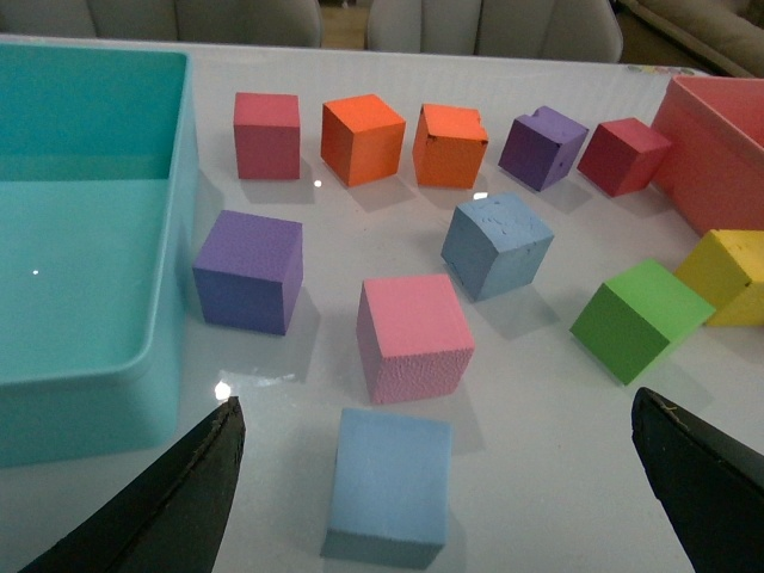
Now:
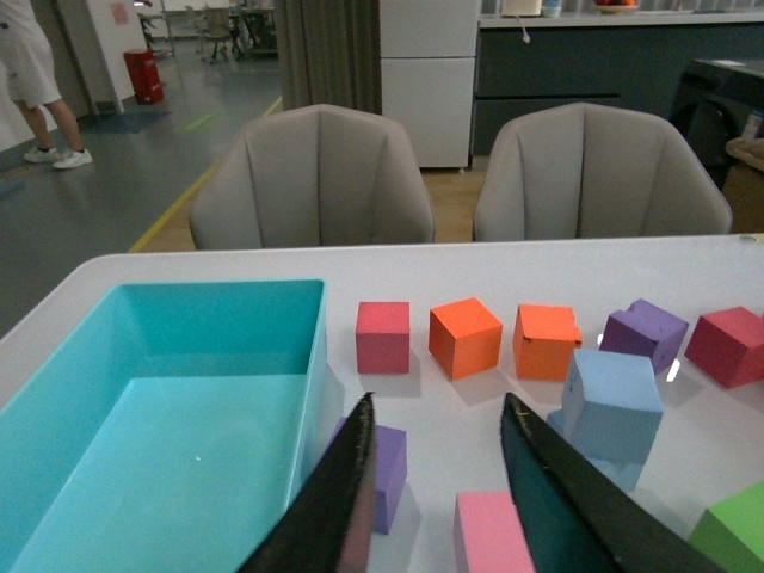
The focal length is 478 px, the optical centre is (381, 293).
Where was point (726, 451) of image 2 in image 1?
[608, 250]
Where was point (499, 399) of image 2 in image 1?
[400, 206]
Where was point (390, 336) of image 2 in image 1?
[277, 129]
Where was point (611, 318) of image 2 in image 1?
[516, 121]
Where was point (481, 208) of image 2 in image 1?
[375, 16]
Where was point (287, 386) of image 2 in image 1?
[146, 192]
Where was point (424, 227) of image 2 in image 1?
[310, 32]
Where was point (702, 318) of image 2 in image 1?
[600, 125]
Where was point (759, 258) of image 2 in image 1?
[643, 86]
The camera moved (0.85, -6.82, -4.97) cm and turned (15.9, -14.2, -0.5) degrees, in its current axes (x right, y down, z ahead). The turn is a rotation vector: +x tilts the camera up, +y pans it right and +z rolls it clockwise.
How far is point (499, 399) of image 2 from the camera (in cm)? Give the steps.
In image 1: (400, 206)
Lens distortion: small
With the camera's turn undone = (400, 206) rotated by (-15.9, 14.2, 0.5) degrees = (522, 340)
Parallax in y = 340 - 399 = -59 px
Pixels from centre = 340 - 293 = 47 px
Depth = (focal length * move down - pixels from centre * move ahead) / parallax = (478 * (-6.82) - 47 * (-4.97)) / (-59) = (-3259.96 - (-233.59)) / (-59) = -3026.37 / (-59) = 51.3 cm
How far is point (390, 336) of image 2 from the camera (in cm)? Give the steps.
In image 1: (277, 129)
Lens distortion: small
With the camera's turn undone = (277, 129) rotated by (-15.9, 14.2, 0.5) degrees = (401, 270)
Parallax in y = 270 - 336 = -66 px
Pixels from centre = 270 - 293 = -23 px
Depth = (focal length * move down - pixels from centre * move ahead) / parallax = (478 * (-6.82) - (-23) * (-4.97)) / (-66) = (-3259.96 - 114.31) / (-66) = -3374.27 / (-66) = 51.1 cm
